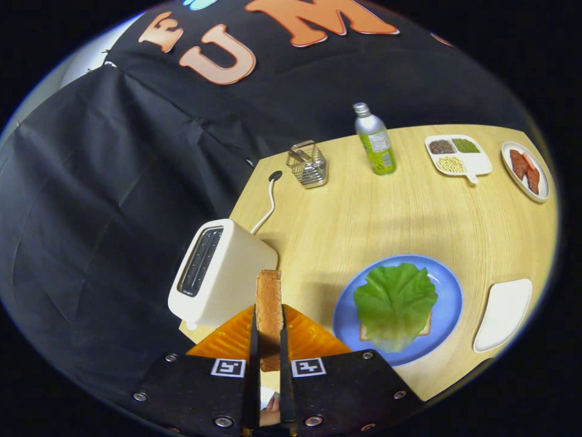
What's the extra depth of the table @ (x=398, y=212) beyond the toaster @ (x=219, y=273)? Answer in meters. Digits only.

0.08

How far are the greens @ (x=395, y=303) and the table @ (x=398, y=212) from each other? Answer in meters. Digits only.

0.20

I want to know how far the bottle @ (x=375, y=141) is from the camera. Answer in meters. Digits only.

0.35

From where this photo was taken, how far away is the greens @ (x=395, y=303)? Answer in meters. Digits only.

0.24

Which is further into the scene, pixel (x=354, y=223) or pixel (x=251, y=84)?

pixel (x=251, y=84)

